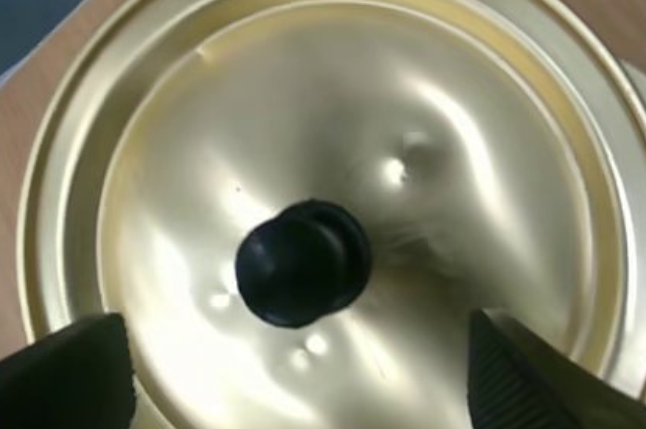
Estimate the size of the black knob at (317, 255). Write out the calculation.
True size ≈ 3.2 cm
Opposite edges: (241, 294), (363, 233)
Size in the image = sqrt((363 - 241)^2 + (294 - 233)^2) = 136 px
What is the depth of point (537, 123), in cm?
14.8
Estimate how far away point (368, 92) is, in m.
0.158
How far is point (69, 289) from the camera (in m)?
0.171
